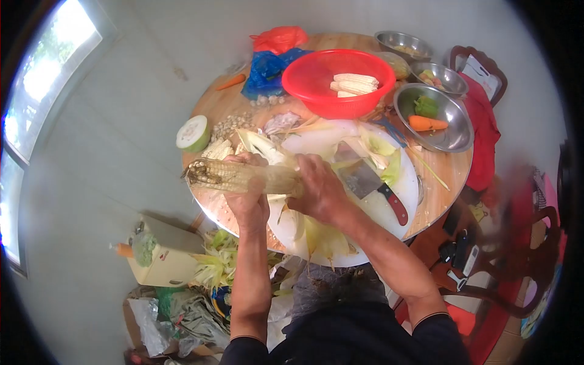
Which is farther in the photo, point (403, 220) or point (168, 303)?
point (168, 303)

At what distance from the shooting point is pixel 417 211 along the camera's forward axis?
1.315 ft

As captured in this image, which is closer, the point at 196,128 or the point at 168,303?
the point at 196,128

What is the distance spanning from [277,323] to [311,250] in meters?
0.84

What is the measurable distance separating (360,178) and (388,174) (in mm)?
79

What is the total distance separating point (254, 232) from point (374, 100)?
0.50 metres

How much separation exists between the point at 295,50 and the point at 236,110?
1.330ft

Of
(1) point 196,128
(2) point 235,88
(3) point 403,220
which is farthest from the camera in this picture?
(2) point 235,88

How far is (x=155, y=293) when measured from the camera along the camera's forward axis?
0.90 m

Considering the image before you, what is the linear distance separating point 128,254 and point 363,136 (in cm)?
116.7

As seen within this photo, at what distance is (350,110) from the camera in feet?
1.59

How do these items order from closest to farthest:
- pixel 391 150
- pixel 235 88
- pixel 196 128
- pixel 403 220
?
pixel 403 220 < pixel 391 150 < pixel 196 128 < pixel 235 88

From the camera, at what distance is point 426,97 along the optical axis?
0.44 m

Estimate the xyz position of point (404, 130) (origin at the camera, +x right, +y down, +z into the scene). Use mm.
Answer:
(375, -175, 487)

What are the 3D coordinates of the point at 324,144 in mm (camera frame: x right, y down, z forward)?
(110, -117, 511)

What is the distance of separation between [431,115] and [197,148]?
0.84 meters

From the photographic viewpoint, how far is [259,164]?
0.30 metres

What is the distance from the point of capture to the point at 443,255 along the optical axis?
539mm

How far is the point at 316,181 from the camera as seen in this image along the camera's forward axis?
32.3cm

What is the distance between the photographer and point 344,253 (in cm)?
38.4

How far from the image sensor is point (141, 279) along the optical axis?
2.279 ft

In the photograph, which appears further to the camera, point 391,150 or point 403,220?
point 391,150

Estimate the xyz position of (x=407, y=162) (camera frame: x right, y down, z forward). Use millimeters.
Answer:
(326, -64, 422)
